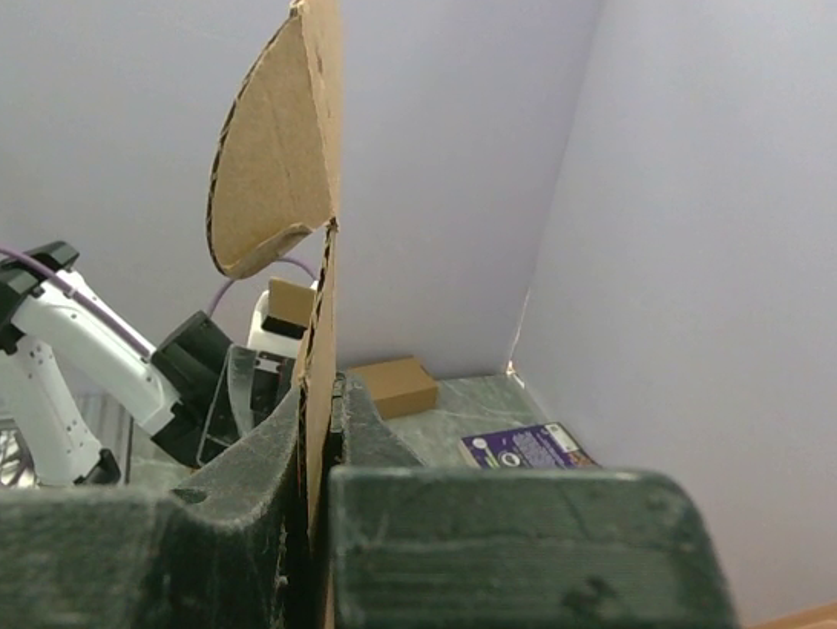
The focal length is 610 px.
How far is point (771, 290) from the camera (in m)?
0.661
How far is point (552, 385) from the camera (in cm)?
110.5
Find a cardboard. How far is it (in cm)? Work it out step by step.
Position in the image: (402, 388)
Edges: (391, 361), (402, 414)
Apparent size = sqrt((402 - 391)**2 + (414 - 361)**2) = 54 px
Real size ~ 10.0 cm
Depth = focal length * real size / apparent size = 610 * 10.0 / 54 = 113.0 cm
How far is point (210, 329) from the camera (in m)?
0.573
